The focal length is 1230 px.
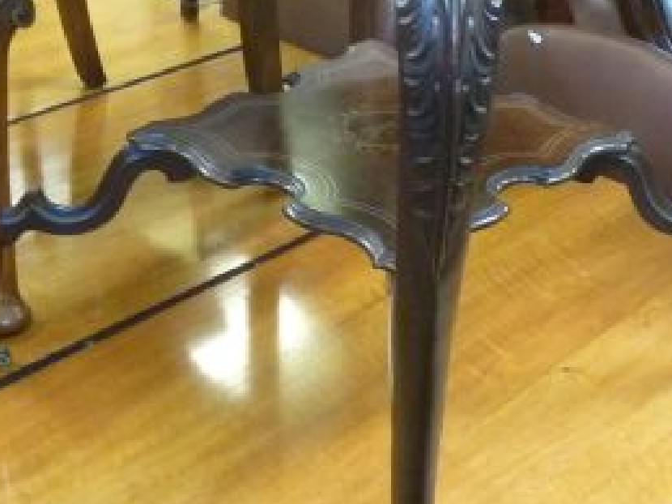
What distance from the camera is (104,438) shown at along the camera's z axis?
106cm

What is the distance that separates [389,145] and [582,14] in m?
0.77

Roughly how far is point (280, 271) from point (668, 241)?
0.43 metres

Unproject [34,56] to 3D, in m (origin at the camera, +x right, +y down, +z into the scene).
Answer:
(-0.45, -0.29, 1.83)

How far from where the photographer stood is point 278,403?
3.63 ft

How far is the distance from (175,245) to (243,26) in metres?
0.31

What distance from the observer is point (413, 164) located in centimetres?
65

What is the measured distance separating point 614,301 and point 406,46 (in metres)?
0.70

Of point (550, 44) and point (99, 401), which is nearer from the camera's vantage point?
point (99, 401)

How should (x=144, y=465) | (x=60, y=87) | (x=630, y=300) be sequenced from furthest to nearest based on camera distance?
(x=60, y=87) → (x=630, y=300) → (x=144, y=465)

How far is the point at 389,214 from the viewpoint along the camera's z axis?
3.17 feet

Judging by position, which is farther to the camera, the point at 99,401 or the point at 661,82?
the point at 661,82

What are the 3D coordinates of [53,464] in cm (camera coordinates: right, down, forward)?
(-23, 17, 102)

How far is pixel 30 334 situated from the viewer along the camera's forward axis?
1192 millimetres

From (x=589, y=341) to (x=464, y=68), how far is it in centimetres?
63

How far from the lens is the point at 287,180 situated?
3.32 ft

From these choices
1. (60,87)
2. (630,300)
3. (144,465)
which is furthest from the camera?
(60,87)

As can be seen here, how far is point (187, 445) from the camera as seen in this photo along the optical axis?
41.6 inches

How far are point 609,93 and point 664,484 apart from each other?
50 centimetres

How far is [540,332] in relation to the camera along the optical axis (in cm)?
121

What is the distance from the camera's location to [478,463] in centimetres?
104

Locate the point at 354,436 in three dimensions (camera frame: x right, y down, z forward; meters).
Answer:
(0.02, 0.16, 1.07)
